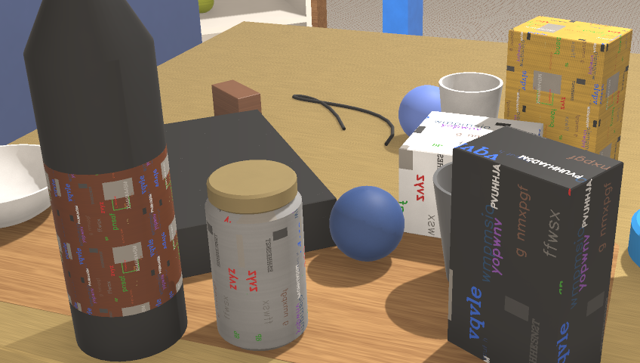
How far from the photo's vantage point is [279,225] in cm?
62.8

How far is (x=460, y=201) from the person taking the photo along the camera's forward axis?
0.62m

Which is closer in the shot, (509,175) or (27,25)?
(509,175)

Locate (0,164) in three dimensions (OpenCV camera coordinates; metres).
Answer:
(-0.344, -0.018, 0.951)

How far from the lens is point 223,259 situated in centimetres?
64.1

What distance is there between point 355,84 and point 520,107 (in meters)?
0.41

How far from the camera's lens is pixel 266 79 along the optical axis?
1.27m

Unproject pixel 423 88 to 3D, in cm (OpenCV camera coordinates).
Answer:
(11.8, -10.6, 100.8)

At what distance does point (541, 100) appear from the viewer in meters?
0.84

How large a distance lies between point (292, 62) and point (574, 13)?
136.98 inches

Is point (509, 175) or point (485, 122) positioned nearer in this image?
point (509, 175)

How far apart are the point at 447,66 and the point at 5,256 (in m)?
0.71

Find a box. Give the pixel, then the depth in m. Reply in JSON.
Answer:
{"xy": [530, 248], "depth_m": 0.581}

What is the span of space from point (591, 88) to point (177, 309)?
16.45 inches

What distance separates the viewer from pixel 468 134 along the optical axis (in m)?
0.82

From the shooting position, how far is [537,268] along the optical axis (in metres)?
0.58

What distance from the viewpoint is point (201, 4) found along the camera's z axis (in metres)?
2.26

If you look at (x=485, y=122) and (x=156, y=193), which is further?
(x=485, y=122)
